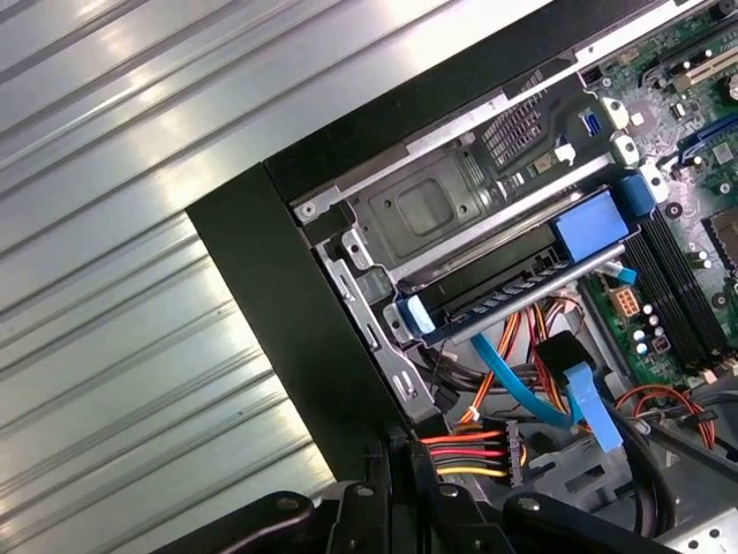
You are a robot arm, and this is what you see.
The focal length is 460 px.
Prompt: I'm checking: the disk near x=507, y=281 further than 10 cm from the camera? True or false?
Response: True

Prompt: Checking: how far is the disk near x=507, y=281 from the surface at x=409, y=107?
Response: 8.2 cm

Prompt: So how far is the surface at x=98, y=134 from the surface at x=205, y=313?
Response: 16.2 cm

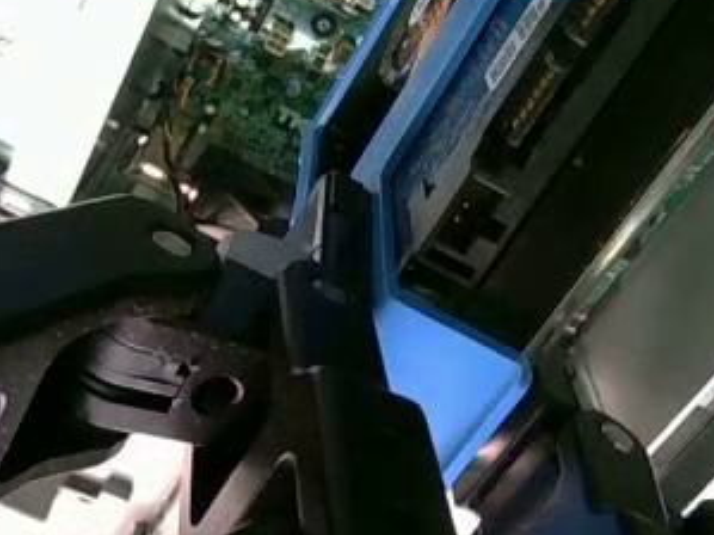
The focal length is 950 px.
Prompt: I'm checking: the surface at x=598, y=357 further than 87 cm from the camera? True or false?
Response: False

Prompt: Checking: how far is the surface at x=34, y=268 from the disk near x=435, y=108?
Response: 8.2 cm

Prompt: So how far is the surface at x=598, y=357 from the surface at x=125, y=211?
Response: 39.2 cm

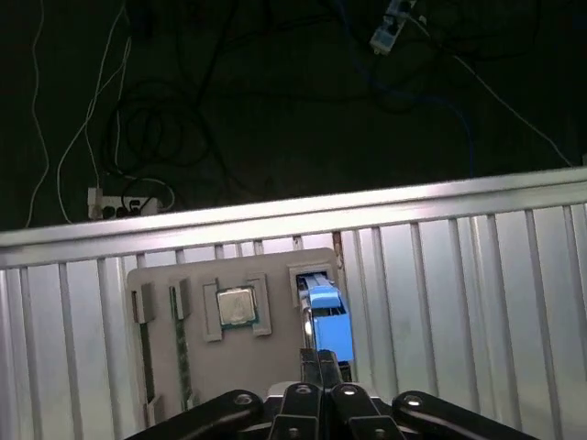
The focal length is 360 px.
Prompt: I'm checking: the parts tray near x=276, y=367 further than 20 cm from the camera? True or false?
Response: True

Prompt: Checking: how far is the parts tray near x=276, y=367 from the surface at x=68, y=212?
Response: 113.6 cm

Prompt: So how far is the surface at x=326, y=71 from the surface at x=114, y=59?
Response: 72.2 cm

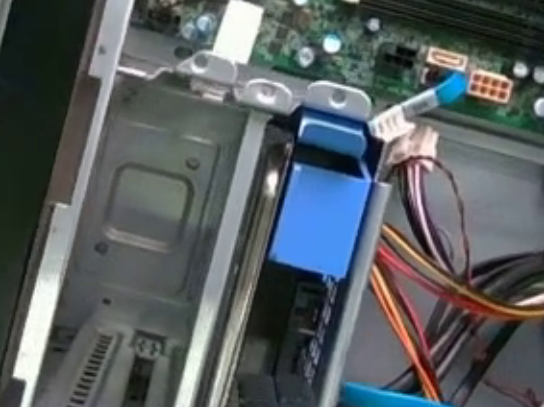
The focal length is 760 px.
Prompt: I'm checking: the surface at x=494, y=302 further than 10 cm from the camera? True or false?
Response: True

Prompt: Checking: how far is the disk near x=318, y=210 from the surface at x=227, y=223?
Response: 2.4 cm

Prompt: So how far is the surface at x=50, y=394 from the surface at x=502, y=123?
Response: 22.1 cm

